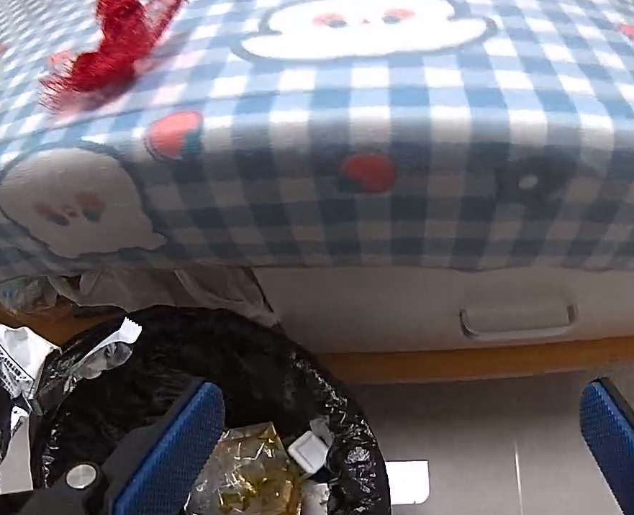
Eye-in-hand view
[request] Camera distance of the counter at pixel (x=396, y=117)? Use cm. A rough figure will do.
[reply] The image puts the counter at pixel (x=396, y=117) at a depth of 15 cm.
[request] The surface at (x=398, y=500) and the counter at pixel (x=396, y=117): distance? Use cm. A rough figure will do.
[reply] The real-world distance between the surface at (x=398, y=500) and the counter at pixel (x=396, y=117) is approximately 48 cm.
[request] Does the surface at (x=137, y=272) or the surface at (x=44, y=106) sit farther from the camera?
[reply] Between the surface at (x=137, y=272) and the surface at (x=44, y=106), the object deeper in the scene is the surface at (x=137, y=272).
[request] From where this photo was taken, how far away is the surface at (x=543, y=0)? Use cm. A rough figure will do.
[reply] The distance between the camera and the surface at (x=543, y=0) comes out to 21 cm.
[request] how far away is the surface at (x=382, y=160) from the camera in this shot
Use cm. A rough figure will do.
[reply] In camera coordinates, the surface at (x=382, y=160) has a depth of 16 cm.
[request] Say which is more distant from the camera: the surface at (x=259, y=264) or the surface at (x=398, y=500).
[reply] Between the surface at (x=259, y=264) and the surface at (x=398, y=500), the one lying at greater depth is the surface at (x=398, y=500).
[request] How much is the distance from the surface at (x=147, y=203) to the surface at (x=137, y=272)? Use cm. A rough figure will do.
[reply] In the real scene, the surface at (x=147, y=203) and the surface at (x=137, y=272) are separated by 22 cm, point to point.
